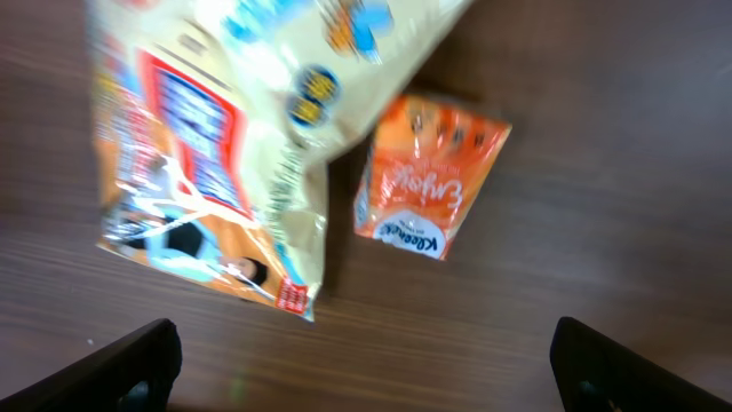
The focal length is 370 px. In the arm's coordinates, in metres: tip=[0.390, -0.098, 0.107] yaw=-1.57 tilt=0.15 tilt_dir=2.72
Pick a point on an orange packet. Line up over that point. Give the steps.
Orange packet: pixel (438, 144)
Where the gripper would land: (376, 179)
Error right in the picture ≈ 0.024 m
Error up in the picture ≈ 0.017 m
Picture right, in the arm's axes = (cos(yaw), sin(yaw)) = (cos(-1.57), sin(-1.57)) = (0.001, -1.000)
Picture up, in the arm's axes = (-sin(yaw), cos(yaw)) = (1.000, 0.001)
Move = error right × picture right + error up × picture up = 0.024 × (0.001, -1.000) + 0.017 × (1.000, 0.001) = (0.017, -0.024) m
Goal = tip + move = (0.390, -0.098) + (0.017, -0.024) = (0.407, -0.122) m
Distance to move = √(0.017² + (-0.024)²) = 0.029 m
Lined up before the move (within 0.02 m)? 0.029 ≥ 0.02, so no
